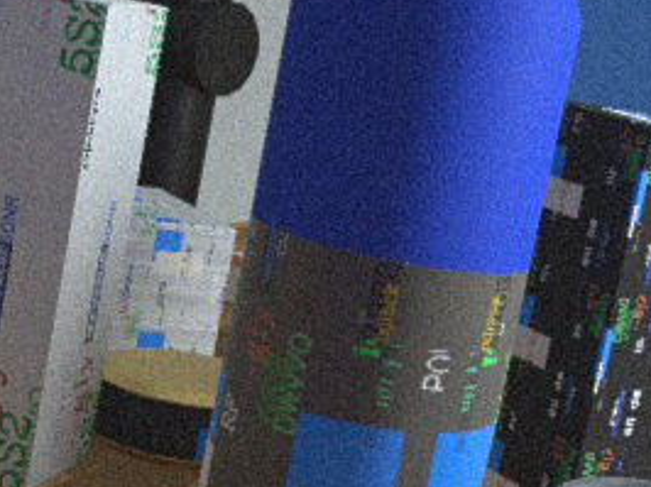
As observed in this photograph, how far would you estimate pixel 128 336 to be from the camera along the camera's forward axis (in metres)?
0.966

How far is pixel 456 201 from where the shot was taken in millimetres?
494

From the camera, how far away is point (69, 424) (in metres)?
0.745

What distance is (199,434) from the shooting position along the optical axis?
779 mm

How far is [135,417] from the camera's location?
78.0 centimetres
